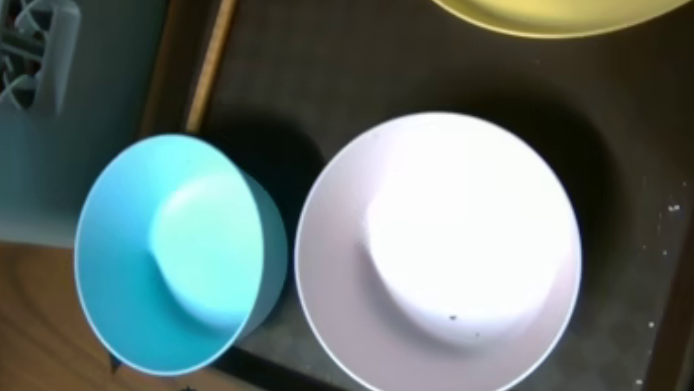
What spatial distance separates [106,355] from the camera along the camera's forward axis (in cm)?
36.3

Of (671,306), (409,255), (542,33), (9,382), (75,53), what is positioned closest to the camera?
(671,306)

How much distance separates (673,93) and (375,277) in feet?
0.509

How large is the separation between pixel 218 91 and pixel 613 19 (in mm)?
210

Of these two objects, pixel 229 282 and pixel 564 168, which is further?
pixel 229 282

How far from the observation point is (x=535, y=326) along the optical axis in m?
0.246

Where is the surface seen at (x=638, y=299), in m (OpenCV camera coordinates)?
(0.125, 0.044, 0.249)

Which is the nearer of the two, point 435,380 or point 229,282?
point 435,380

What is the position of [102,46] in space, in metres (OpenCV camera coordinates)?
(-0.139, -0.084, 0.338)

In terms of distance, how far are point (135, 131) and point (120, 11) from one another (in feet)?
0.232

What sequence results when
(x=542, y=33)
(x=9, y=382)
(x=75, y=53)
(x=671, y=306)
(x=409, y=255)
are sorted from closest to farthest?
(x=671, y=306) < (x=542, y=33) < (x=409, y=255) < (x=75, y=53) < (x=9, y=382)

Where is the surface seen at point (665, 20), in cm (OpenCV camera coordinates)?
(13.8, -7.5, 25.8)

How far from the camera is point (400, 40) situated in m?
0.306

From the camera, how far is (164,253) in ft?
1.142

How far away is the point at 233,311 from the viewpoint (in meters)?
0.326

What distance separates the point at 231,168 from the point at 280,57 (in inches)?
3.31

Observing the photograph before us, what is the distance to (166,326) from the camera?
32.4cm

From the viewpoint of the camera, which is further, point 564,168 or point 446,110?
point 446,110

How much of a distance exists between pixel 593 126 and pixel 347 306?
0.137 m

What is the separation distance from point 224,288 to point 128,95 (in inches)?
5.21

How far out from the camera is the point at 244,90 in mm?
340

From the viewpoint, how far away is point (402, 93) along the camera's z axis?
0.302 metres

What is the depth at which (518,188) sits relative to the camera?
0.255 meters
